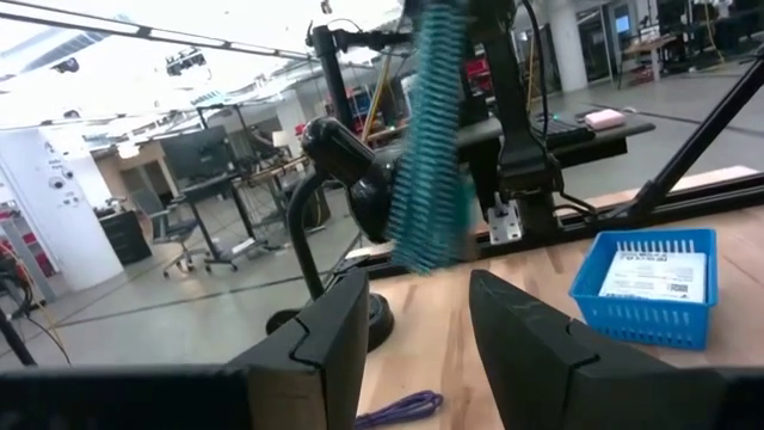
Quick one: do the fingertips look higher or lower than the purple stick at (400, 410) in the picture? higher
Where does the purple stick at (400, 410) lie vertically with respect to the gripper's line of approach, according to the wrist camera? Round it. 24 cm down
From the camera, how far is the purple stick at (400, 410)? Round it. around 37 cm
